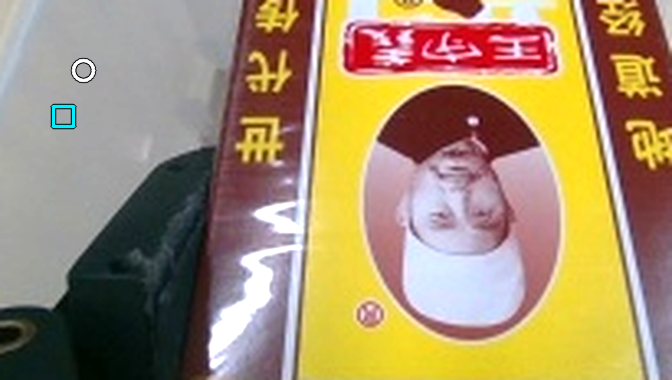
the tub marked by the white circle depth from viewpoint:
171 millimeters
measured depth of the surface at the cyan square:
165 millimeters
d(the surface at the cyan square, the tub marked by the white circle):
13 millimeters
